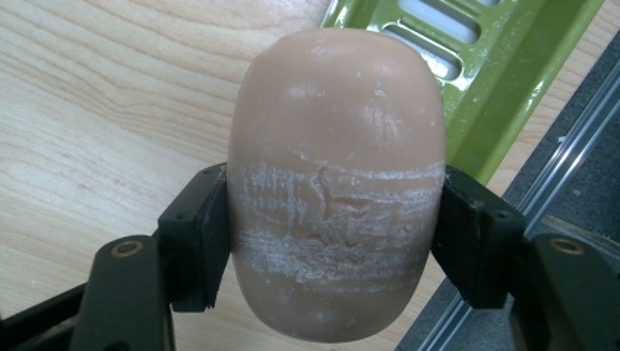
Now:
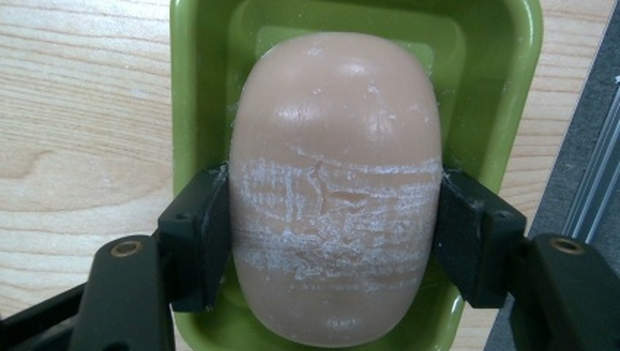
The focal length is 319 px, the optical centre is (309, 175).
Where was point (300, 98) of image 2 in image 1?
moved
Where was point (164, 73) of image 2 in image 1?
out of view
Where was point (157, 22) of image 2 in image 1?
out of view
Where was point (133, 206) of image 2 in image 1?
[247, 35]
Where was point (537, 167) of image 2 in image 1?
[552, 106]
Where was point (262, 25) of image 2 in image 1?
out of view
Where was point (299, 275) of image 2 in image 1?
moved
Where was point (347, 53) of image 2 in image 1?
moved
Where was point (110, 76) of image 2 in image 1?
out of view
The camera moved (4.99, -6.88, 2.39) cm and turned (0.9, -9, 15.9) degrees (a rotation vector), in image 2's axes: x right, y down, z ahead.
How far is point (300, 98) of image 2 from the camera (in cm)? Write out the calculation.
Match in image 1: it moved, so can't triangulate
Estimated depth ≈ 6.7 cm
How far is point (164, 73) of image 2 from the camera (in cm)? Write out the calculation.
Match in image 1: out of view, so can't triangulate
Estimated depth ≈ 11.5 cm
